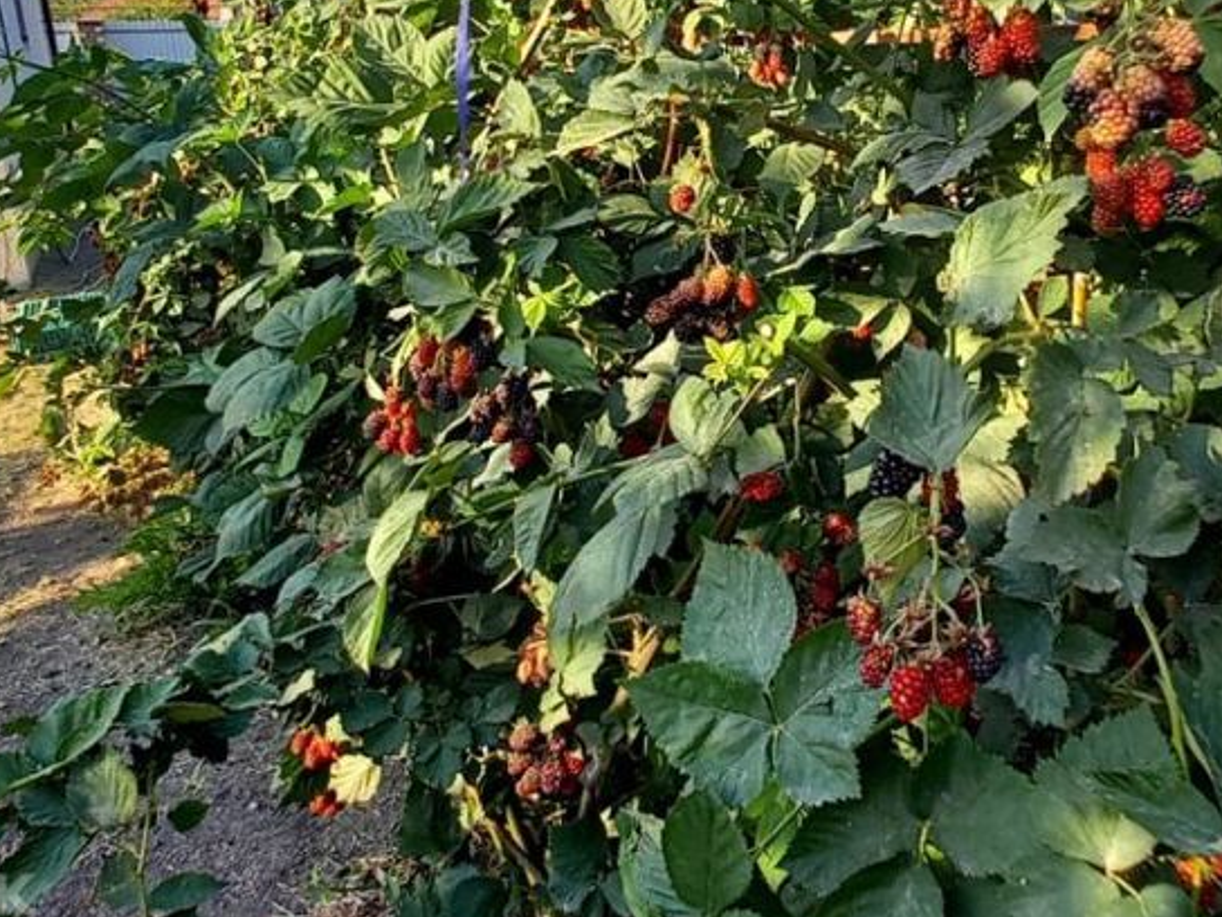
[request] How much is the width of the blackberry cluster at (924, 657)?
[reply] Around 0.072 metres across.
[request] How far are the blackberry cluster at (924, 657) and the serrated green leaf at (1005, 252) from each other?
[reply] Somewhere around 0.207 metres.
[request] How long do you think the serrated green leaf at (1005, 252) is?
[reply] Around 0.088 metres long.
